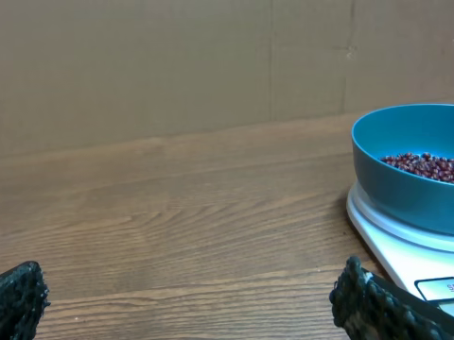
For alignment with the scale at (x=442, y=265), the direction of travel is right.
The round deep blue bowl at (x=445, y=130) sits 37.8 centimetres from the gripper's fingertips.
The approach depth from the fingertips to the scale is about 12.4 centimetres.
